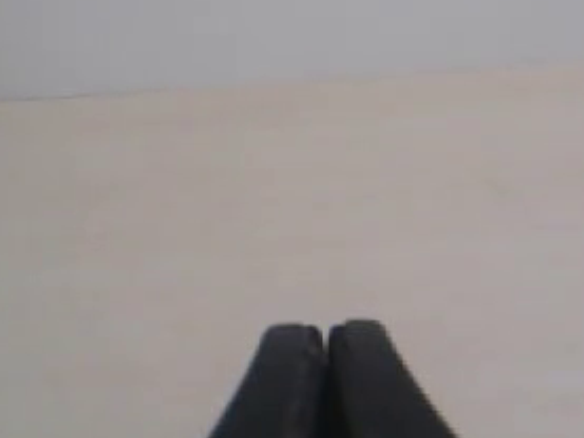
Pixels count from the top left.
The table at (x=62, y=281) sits 55.7 centimetres from the camera.
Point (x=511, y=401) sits 49.5 centimetres from the camera.
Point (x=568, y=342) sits 51.9 centimetres from the camera.
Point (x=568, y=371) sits 50.7 centimetres from the camera.
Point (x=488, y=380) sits 50.3 centimetres from the camera.
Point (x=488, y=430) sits 48.4 centimetres from the camera.
